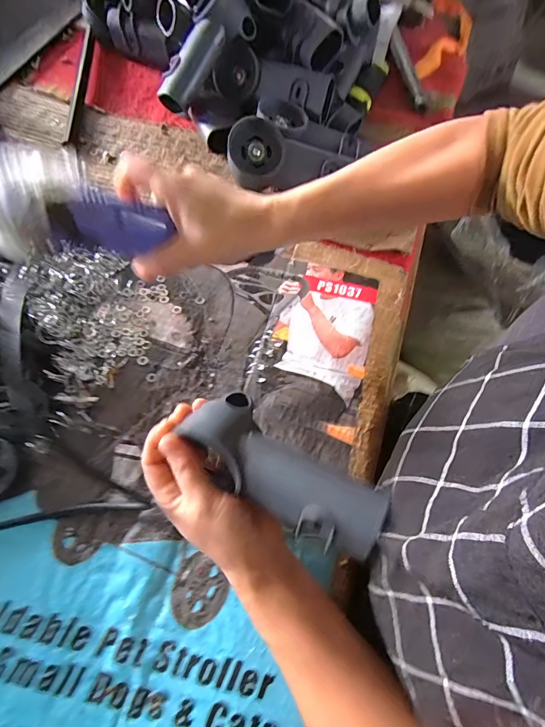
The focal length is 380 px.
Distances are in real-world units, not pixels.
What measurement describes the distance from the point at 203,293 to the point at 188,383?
0.113 m

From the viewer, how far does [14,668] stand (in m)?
0.266

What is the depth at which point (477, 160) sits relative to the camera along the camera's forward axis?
276 millimetres

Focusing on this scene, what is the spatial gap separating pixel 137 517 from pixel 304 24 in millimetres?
628

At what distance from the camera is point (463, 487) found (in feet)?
0.623

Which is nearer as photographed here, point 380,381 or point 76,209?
point 76,209

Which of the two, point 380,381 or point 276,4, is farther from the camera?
point 276,4

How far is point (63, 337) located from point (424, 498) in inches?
14.42

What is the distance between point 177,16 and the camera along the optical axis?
54.0cm

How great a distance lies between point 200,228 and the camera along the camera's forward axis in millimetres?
298

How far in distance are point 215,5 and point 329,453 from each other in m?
0.551

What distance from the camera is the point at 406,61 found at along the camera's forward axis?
0.664m

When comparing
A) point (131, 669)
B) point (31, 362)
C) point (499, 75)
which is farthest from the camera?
point (499, 75)

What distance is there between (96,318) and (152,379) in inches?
3.81

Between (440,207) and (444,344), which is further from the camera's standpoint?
(444,344)

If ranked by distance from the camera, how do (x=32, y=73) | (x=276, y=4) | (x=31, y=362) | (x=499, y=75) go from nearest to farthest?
1. (x=31, y=362)
2. (x=276, y=4)
3. (x=32, y=73)
4. (x=499, y=75)

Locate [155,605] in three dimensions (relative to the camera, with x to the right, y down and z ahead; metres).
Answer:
(-0.093, 0.195, 0.289)

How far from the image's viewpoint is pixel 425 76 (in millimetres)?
744

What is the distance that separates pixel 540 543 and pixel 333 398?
10.65 inches

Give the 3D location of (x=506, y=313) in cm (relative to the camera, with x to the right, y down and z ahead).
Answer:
(42.2, -8.6, 66.6)

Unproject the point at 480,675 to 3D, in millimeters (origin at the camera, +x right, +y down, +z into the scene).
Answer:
(91, 137, 147)

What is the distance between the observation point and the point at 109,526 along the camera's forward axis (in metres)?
0.318

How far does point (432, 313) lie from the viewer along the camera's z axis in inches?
33.60
